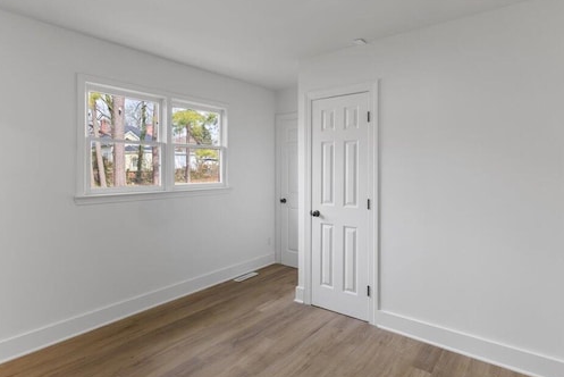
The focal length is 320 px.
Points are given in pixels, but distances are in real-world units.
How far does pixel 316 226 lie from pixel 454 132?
163 centimetres

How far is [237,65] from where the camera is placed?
11.9 ft

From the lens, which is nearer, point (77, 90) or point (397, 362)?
point (397, 362)

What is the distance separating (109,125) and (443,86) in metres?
3.11

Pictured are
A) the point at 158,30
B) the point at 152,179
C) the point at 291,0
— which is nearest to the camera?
the point at 291,0

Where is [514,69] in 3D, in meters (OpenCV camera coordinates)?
(1.71, -0.87, 2.16)

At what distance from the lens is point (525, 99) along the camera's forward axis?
2.14m

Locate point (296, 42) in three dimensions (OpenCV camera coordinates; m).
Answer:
(0.15, -1.39, 2.93)

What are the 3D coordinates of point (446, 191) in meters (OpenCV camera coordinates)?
(1.36, 0.02, 2.52)

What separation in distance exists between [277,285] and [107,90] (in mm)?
2837

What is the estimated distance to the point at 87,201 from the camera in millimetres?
2996

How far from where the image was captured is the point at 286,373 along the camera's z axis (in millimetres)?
2342

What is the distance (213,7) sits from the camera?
2.33 m

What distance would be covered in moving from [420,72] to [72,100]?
304 centimetres

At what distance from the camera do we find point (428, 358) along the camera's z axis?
96.2 inches

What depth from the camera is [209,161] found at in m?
4.13

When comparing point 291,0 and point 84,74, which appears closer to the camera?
point 291,0

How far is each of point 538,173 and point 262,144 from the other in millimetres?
3360

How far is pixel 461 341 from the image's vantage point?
8.15 feet

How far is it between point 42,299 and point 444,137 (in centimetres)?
355

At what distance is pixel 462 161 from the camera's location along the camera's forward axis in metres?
2.43

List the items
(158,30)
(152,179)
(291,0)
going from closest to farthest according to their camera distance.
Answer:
1. (291,0)
2. (158,30)
3. (152,179)

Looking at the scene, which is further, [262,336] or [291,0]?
[262,336]
